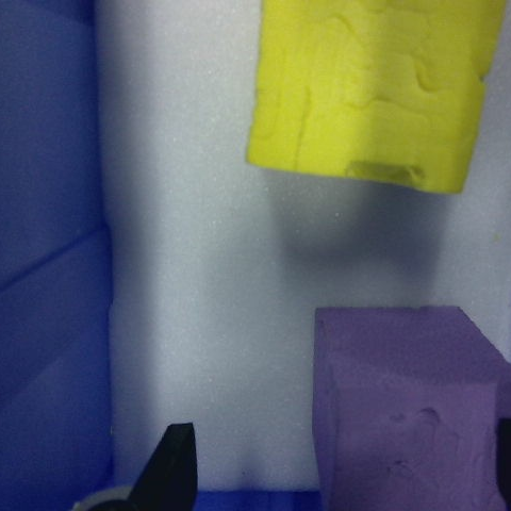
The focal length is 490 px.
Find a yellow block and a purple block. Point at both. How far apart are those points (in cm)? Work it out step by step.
Yellow block: pixel (371, 92), depth ≈ 12.2 cm
Purple block: pixel (407, 414), depth ≈ 14.8 cm
Gap across the image ≈ 8.9 cm
Depth gap = 14.8 - 12.2 = 2.6 cm
Distance = √(gap across the image² + depth gap²) = √(8.9² + 2.6²) = 9.3 cm
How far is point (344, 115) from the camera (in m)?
0.124
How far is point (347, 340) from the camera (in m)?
0.174
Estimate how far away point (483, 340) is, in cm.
17.4
